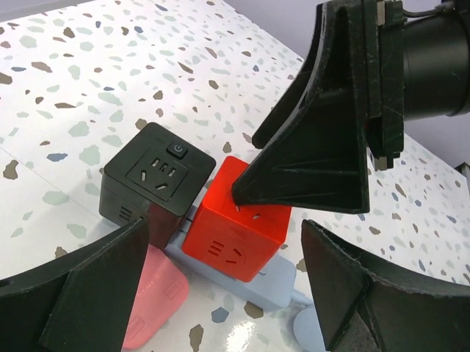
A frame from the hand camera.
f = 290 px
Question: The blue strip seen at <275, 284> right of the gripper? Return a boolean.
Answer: True

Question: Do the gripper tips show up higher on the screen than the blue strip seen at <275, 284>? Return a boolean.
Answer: True.

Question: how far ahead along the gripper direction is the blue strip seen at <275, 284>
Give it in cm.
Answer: About 1.5 centimeters.

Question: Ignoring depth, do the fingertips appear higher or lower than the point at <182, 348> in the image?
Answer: Higher.

